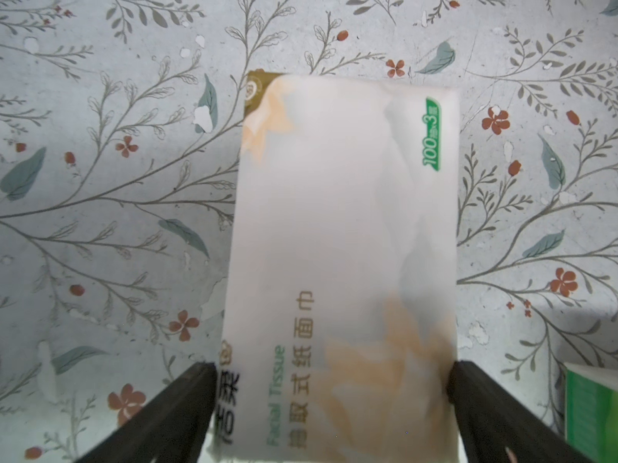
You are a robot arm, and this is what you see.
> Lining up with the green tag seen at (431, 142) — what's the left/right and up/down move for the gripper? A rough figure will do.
right: 3 cm, then up: 7 cm
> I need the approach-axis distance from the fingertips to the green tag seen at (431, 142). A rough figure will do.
4 cm
